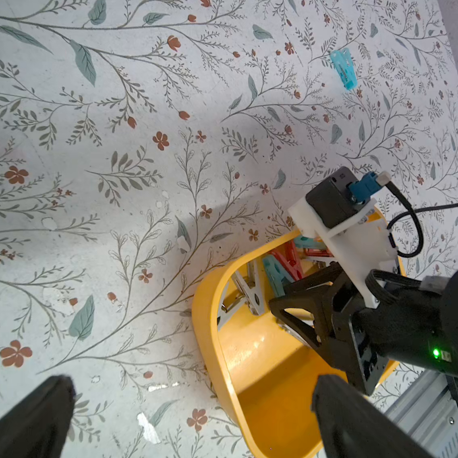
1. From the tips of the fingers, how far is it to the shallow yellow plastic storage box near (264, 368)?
about 21.4 cm
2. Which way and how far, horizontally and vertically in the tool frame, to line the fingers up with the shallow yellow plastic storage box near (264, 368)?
6.2 cm right, 15.7 cm down
